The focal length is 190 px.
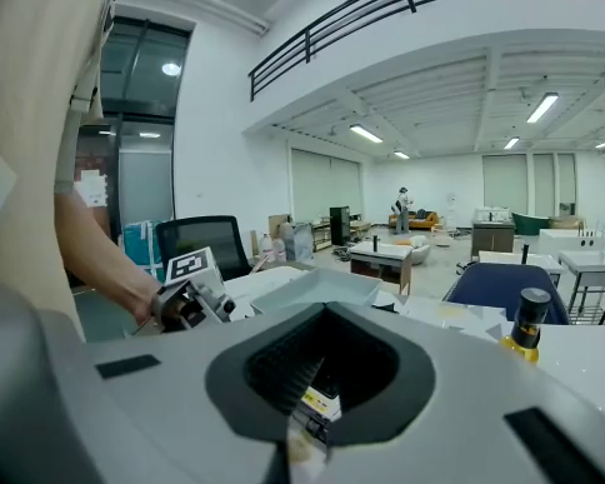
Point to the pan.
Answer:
(313, 292)

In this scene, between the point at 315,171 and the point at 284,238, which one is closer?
the point at 284,238

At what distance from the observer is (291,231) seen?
3.665m

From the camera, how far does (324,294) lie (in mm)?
490

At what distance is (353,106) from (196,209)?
2.958 m

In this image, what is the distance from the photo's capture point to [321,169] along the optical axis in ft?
15.879

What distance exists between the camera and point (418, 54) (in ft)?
3.195

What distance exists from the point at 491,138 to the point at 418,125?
7.093 feet

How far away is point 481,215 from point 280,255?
528.1 cm

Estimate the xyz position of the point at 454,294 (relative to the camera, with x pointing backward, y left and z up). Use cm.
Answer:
(-47.7, -46.1, -18.1)

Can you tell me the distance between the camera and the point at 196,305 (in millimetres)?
207

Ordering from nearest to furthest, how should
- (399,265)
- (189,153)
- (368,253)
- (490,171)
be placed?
(399,265)
(368,253)
(189,153)
(490,171)

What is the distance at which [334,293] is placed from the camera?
0.489 metres

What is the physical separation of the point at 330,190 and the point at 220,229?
448.8 cm

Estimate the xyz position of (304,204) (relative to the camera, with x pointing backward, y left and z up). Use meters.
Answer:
(-4.605, -0.037, 0.923)

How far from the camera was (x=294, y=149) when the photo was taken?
409.3 centimetres

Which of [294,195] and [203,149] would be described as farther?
[294,195]

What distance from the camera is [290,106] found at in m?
2.240
